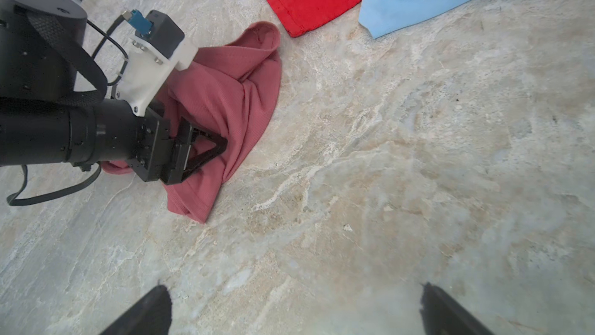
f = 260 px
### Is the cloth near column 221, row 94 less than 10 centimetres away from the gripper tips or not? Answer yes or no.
no

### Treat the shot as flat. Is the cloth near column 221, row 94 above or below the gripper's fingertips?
above

